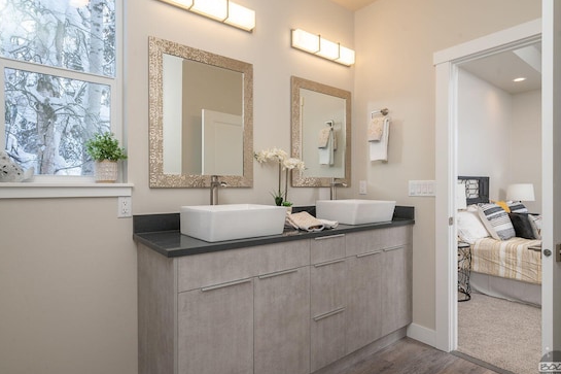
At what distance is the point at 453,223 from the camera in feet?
7.97

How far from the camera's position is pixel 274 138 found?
2456mm

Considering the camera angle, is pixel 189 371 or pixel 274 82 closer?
pixel 189 371

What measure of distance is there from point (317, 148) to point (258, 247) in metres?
1.32

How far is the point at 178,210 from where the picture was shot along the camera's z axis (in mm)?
1993

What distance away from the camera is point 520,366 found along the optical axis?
2.19 metres

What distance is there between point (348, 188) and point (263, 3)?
5.33ft

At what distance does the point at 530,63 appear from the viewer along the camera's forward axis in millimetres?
4231

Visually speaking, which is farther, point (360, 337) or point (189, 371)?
point (360, 337)

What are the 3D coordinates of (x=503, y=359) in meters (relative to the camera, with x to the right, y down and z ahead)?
(1.49, 1.15, 2.28)

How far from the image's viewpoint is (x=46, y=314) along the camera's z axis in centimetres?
159

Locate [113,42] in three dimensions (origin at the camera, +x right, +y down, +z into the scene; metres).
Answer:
(-0.96, -0.83, 1.90)

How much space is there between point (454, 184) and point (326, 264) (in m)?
1.17

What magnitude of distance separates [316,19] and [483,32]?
1.21 m

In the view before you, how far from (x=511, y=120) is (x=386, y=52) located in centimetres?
416

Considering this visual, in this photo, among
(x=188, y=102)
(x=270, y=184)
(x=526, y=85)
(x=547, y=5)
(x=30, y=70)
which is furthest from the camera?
(x=526, y=85)

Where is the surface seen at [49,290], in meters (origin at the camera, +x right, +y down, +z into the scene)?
(-1.11, 0.50, 1.59)

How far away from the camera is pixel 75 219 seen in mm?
1650

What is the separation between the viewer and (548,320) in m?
1.29

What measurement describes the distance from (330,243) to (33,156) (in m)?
1.66

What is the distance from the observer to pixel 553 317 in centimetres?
128

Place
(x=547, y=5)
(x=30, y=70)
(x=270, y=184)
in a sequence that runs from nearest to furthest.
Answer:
1. (x=547, y=5)
2. (x=30, y=70)
3. (x=270, y=184)

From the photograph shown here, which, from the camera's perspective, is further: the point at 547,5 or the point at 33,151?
the point at 33,151
